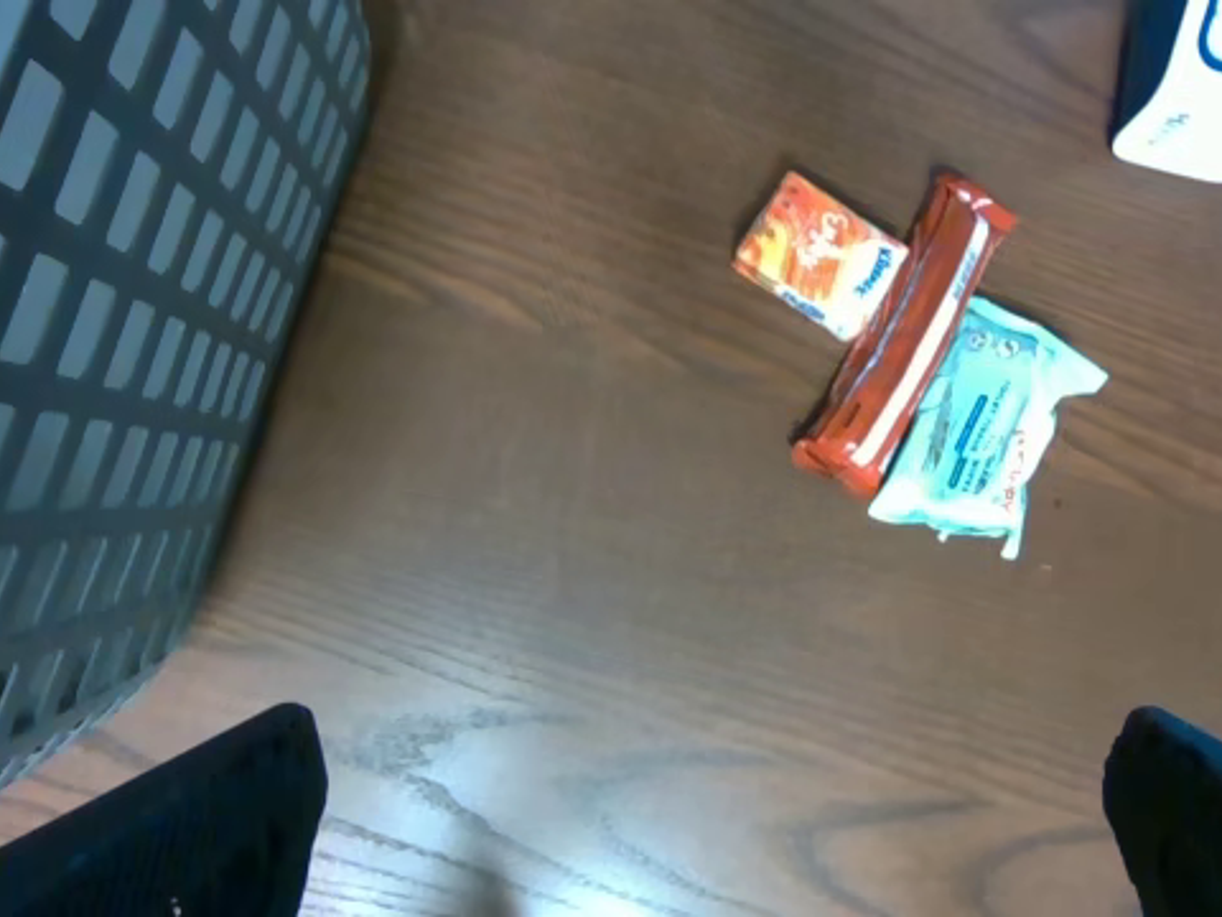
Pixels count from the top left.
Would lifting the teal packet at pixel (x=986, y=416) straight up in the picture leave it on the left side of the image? no
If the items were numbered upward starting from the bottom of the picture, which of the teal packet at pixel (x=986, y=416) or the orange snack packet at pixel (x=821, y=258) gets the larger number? the orange snack packet
